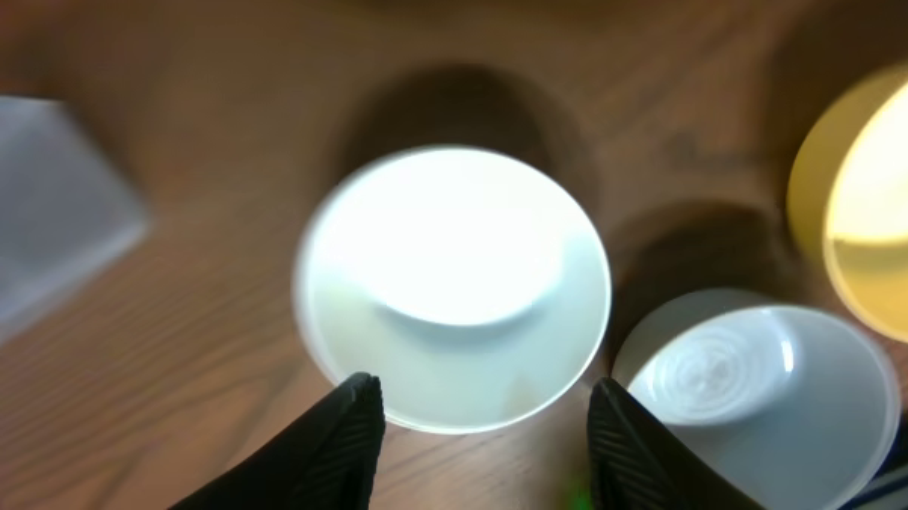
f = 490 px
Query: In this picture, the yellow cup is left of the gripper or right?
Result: Right.
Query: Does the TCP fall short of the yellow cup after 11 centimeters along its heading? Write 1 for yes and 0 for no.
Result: 1
